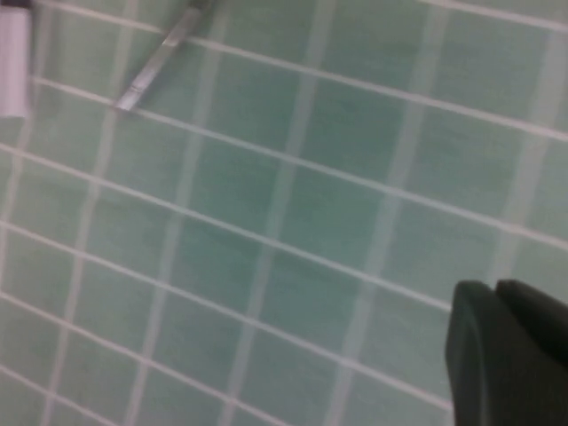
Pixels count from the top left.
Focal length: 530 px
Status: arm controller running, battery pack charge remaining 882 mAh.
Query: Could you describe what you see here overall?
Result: A dull green surface crossed by pale grid lines fills most of the view. Near the top left are a thin metallic-looking piece with a dark end and a pale piece that is also dark at one end. Dark gripper fingers show at the lower right.
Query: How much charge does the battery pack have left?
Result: The battery pack has 882 mAh remaining.
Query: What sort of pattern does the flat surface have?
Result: A grid of pale lines
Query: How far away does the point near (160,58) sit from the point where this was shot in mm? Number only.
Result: 258
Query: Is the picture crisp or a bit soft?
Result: A bit soft and blurry
